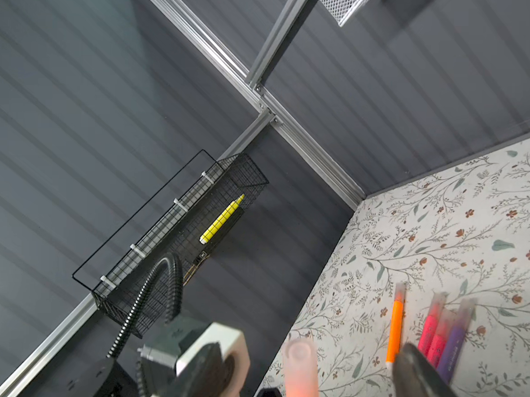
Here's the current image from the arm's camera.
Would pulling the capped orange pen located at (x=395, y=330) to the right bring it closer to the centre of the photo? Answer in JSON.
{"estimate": "no"}
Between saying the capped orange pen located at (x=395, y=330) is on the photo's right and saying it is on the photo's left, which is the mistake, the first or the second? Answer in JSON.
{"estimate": "the second"}
